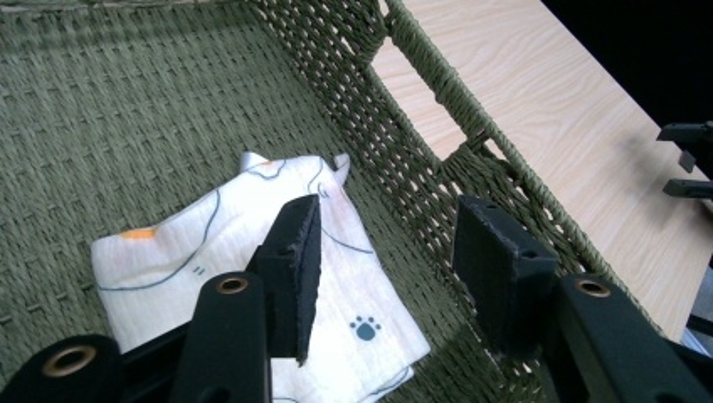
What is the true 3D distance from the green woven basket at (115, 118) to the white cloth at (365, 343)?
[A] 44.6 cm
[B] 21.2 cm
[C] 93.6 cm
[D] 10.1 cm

[B]

